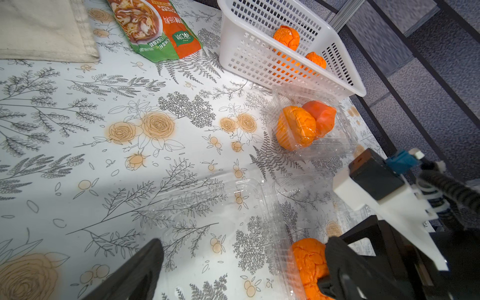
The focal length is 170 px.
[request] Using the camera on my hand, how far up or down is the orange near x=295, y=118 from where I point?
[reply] 2 millimeters up.
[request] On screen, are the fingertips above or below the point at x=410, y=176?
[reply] Below.
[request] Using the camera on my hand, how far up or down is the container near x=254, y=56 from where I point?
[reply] 90 millimeters up.
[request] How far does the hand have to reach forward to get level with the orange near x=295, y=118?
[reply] 217 millimeters.
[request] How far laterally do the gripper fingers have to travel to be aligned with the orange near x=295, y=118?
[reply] 91 millimeters to the right.
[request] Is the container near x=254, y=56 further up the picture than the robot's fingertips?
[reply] Yes.
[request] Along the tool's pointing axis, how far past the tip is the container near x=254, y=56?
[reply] 279 millimeters.
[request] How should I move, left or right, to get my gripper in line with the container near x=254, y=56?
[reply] Right.
